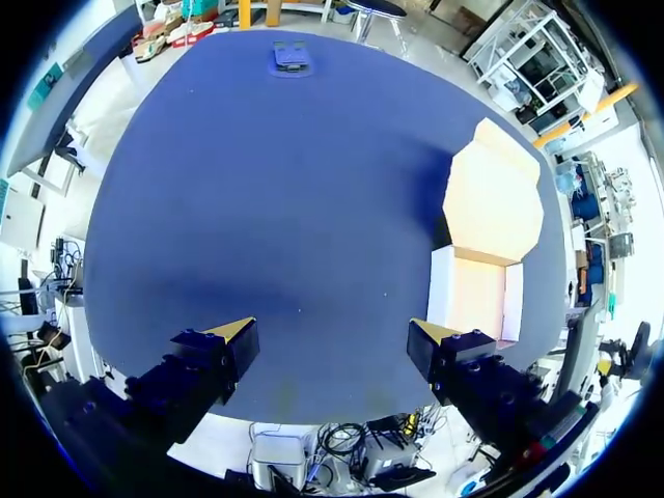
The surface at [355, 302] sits 245 mm from the camera.
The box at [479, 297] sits 285 mm from the camera.
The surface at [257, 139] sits 251 mm from the camera.
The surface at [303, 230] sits 246 mm from the camera.
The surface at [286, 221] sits 243 mm from the camera.
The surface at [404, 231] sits 274 mm from the camera.
